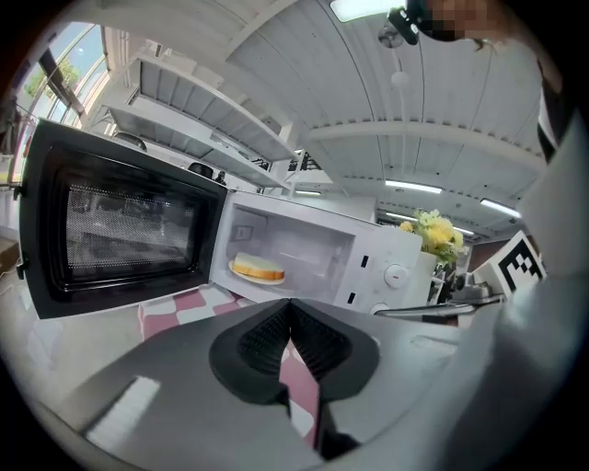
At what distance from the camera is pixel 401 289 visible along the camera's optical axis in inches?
8.02

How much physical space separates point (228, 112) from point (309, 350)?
1.59m

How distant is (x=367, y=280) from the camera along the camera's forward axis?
0.752 feet

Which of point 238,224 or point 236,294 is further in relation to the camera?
point 238,224

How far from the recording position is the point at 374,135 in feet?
6.18

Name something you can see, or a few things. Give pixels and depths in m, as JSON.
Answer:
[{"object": "plate", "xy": [243, 276], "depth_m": 0.284}]

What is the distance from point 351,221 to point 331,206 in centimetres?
465.4

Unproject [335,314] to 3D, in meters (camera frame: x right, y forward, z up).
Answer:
(0.026, 0.074, -0.049)

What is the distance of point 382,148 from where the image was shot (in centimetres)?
210.3

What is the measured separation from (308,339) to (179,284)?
28.0cm

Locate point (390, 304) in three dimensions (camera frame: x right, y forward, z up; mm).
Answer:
(181, 207, -134)

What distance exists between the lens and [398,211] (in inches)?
166.32

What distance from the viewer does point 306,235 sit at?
539 millimetres

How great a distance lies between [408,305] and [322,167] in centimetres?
338.1

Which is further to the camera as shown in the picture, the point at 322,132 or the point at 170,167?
the point at 322,132

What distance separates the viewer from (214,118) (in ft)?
3.49

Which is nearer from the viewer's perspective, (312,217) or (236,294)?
(312,217)

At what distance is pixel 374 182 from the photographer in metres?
3.45
